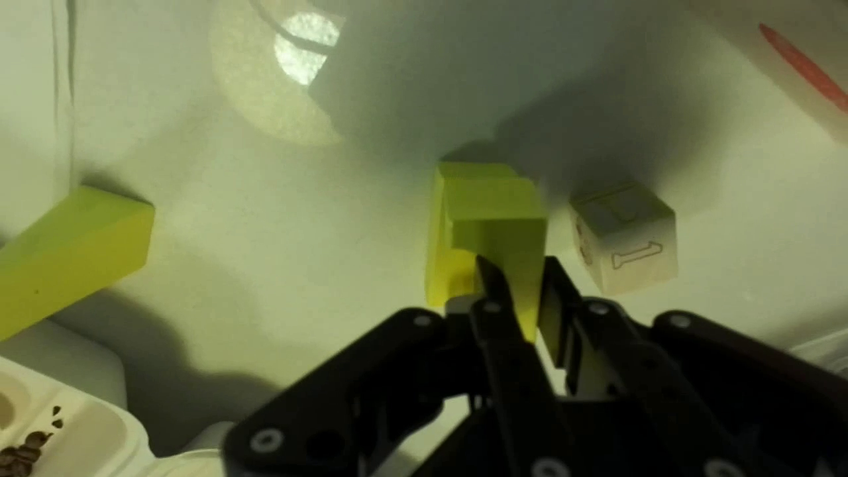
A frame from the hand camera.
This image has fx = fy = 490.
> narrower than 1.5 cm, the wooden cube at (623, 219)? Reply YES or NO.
NO
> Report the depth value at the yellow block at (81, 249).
Roughly 15.9 cm
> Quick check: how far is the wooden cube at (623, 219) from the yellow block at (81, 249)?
Roughly 18.7 cm
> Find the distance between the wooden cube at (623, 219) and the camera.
Roughly 18.0 cm
